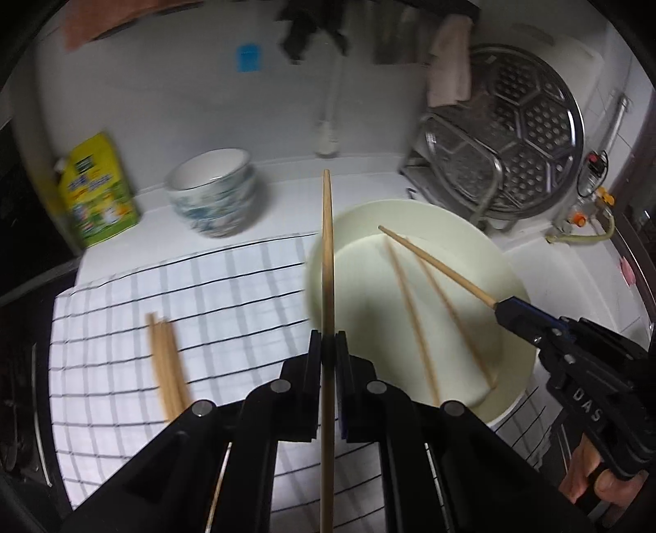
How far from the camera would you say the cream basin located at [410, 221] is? I'd say 33.5 cm.
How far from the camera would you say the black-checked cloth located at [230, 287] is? I'd say 29.1 cm.
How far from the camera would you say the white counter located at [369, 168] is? I'd say 48.0 cm.
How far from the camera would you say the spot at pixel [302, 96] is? I'd say 32.0 cm.
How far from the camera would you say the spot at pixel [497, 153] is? I'd say 29.6 cm.
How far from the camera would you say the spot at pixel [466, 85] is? I'd say 27.0 cm.
